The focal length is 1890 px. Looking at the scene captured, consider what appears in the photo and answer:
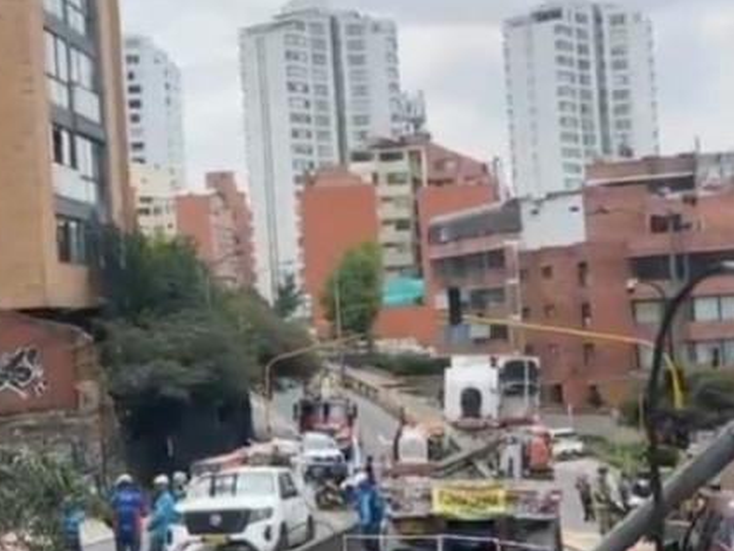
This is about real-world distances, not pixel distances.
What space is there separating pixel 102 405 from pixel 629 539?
3668 cm

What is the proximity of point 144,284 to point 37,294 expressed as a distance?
8890 mm

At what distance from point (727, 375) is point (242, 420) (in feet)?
75.5

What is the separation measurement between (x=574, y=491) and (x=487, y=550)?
2592 cm

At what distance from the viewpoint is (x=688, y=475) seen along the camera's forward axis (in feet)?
54.4

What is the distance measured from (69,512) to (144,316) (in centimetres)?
4738

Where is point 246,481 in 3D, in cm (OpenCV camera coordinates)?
(-229, 389, 3562)

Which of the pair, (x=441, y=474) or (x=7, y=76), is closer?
(x=441, y=474)

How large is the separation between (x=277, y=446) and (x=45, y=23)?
1465 centimetres

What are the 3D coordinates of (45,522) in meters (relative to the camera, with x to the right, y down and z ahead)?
(-2.39, 1.84, 13.94)

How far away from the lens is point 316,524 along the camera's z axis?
39.6 m

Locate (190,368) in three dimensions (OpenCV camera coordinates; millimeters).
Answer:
(-5504, 2914, 58704)

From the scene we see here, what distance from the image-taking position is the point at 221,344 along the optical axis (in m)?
61.2

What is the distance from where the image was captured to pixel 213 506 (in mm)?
34278

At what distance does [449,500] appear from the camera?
26.5 meters

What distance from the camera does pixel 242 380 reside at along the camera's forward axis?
204ft

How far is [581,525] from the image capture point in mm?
43361

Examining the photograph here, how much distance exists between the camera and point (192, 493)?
36.0 metres

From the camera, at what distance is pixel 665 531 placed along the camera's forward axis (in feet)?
55.4
